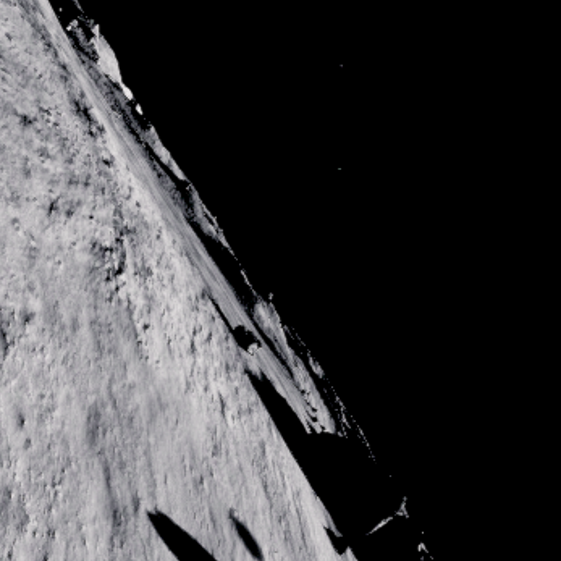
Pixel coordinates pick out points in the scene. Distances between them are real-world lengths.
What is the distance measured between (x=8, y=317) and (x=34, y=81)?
1144cm

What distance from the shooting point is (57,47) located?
28.8m

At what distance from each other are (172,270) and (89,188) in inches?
381

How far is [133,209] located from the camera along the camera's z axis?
24.1 metres

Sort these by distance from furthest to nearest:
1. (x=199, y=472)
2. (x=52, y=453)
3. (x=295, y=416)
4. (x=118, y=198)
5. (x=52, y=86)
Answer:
(x=295, y=416) > (x=118, y=198) > (x=52, y=86) > (x=199, y=472) > (x=52, y=453)

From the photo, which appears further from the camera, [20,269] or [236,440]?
[236,440]

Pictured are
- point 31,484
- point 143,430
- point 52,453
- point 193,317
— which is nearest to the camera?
point 31,484

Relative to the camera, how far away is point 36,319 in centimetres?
1009

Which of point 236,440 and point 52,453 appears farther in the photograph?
point 236,440

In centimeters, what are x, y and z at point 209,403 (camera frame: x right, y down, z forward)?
(-308, 497, 2142)

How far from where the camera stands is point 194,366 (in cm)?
2156

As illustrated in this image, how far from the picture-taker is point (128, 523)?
1049cm

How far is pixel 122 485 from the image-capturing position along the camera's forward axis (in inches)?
428

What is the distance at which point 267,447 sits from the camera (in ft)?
98.4

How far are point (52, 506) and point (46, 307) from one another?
4278 mm

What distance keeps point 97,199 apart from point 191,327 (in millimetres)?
8724

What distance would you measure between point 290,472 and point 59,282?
1047 inches

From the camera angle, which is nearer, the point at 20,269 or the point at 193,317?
the point at 20,269

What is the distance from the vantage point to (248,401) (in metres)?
30.1

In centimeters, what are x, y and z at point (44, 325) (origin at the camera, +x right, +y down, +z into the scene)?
(-495, 91, 1034)

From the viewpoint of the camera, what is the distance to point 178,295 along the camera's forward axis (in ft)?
81.4

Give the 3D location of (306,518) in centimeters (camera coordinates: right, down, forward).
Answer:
(130, 1453, 3327)

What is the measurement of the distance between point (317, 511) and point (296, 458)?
153 inches
